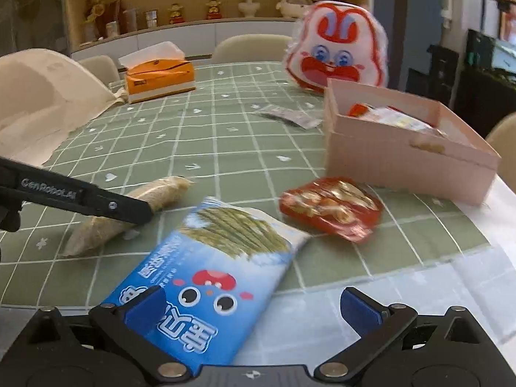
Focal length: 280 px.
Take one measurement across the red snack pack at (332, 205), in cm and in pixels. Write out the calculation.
True span ≈ 8.1 cm
Endpoints: (288, 190), (379, 222)
Span in the image = √((379 − 288)² + (222 − 190)²) = 96 px
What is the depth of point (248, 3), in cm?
121.9
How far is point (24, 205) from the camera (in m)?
0.251
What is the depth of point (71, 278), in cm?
17.8
